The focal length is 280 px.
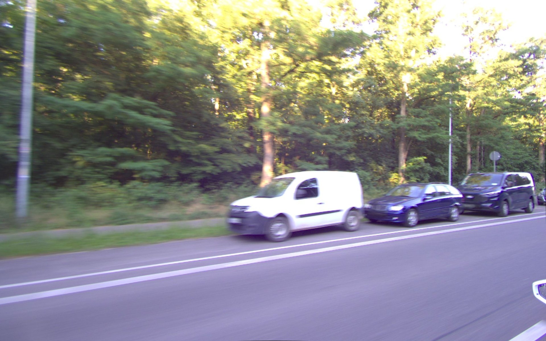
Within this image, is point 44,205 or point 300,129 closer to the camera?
point 44,205

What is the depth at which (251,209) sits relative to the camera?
7.03m

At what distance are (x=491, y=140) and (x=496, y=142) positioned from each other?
664 mm

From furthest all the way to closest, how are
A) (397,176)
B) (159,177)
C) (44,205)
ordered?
(397,176)
(159,177)
(44,205)

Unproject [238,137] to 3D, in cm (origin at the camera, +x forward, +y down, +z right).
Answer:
(1702, -208, -225)

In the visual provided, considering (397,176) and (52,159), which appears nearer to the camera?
(52,159)

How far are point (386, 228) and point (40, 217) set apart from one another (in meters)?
11.0

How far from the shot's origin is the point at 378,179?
22271 millimetres

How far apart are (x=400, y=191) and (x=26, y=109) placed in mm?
13710

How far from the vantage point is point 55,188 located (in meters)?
10.7

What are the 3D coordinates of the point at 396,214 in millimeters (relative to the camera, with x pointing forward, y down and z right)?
(9135, 1331, 3952)

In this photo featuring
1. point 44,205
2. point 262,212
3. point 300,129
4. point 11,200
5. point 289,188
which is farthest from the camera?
point 300,129

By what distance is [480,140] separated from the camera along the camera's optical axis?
96.9 feet

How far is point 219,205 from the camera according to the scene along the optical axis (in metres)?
12.9

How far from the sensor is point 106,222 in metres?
9.72

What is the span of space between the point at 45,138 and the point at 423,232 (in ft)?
43.5

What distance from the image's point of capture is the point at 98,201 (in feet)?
35.0

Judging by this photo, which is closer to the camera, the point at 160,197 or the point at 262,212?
the point at 262,212

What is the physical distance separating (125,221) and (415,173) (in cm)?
2026

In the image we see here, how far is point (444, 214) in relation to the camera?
34.4ft

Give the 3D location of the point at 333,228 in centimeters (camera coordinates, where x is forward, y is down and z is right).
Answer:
(896, 171, 187)

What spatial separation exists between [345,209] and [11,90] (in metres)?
11.1

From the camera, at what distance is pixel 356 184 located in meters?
8.90
